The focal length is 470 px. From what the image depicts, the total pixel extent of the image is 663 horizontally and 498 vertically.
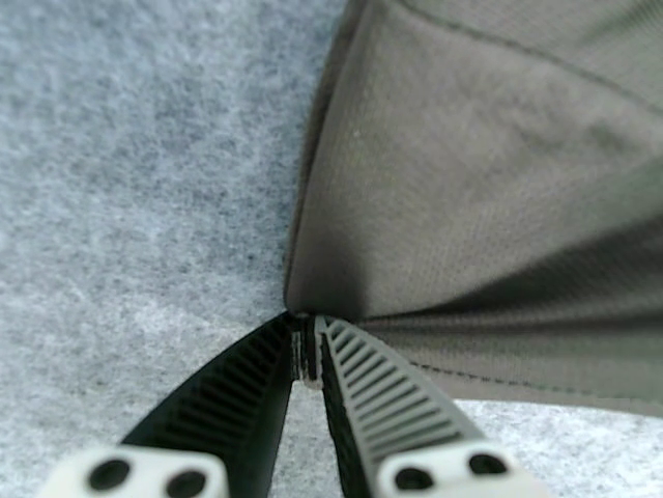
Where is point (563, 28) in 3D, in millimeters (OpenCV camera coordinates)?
(42, -40, 86)

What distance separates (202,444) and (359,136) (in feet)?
0.212

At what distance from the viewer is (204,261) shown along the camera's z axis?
0.109m

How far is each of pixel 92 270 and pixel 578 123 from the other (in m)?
0.110

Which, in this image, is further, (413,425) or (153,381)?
(153,381)

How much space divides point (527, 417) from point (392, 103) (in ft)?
0.364

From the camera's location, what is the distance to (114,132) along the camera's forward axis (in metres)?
0.091

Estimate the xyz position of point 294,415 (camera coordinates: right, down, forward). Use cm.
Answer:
(-1.1, 5.0, 14.1)

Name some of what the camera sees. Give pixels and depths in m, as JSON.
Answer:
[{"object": "shirt", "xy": [488, 197], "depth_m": 0.104}]

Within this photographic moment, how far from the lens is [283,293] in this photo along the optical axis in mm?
115

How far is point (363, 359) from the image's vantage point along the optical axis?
0.101 meters

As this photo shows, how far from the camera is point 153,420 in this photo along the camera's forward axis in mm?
84

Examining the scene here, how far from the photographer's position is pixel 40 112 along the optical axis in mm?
88

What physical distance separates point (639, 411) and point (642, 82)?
0.102 metres

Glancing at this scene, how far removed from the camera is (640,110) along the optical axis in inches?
3.67

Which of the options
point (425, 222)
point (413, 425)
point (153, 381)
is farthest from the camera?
point (153, 381)

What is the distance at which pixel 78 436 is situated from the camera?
0.142 metres

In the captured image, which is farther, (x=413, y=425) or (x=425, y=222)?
(x=425, y=222)
